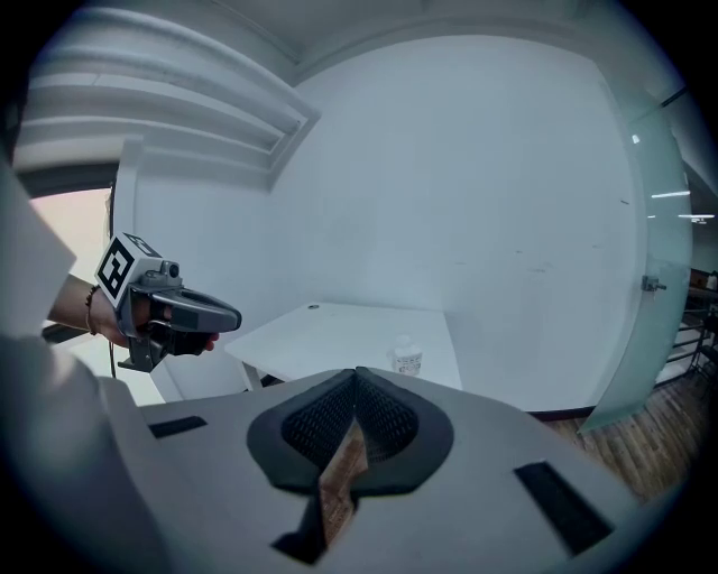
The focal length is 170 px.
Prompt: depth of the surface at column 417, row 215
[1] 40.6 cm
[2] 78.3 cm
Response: [2]

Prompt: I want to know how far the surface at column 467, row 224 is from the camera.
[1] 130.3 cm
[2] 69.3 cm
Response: [2]

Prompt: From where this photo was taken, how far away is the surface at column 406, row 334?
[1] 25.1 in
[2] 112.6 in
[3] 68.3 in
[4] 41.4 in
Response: [1]

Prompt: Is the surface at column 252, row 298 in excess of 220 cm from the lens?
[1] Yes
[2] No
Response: [2]

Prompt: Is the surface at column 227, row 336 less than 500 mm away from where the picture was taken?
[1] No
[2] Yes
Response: [1]

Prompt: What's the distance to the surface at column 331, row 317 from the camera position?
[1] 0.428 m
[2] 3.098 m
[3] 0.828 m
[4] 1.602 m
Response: [3]

